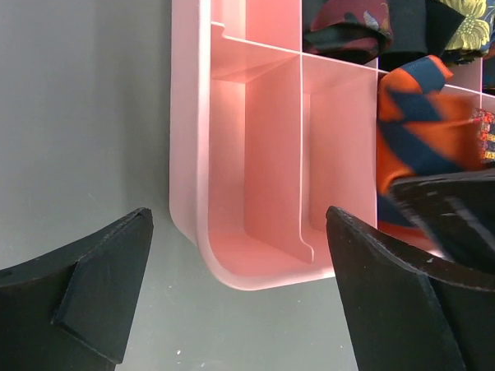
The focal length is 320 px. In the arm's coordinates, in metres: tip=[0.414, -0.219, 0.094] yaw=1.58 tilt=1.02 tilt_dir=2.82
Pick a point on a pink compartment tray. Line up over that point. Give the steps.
Pink compartment tray: pixel (273, 138)
Going straight down, the gripper lands at: (184, 212)
Offset right in the image ≈ 0.043 m
Offset up in the image ≈ 0.048 m
Image right, in the arm's axes = (cos(yaw), sin(yaw)) = (cos(1.58), sin(1.58)) = (-0.009, 1.000)
Image up, in the arm's axes = (-sin(yaw), cos(yaw)) = (-1.000, -0.009)
Move = offset right · image right + offset up · image up = 0.043 · (-0.009, 1.000) + 0.048 · (-1.000, -0.009) = (-0.048, 0.043) m
New position = tip + move = (0.414, -0.219) + (-0.048, 0.043) = (0.366, -0.176) m
Distance to move = √((-0.048)² + 0.043²) = 0.064 m
Lined up before moving (within 0.02 m)? 0.064 ≥ 0.02, so no
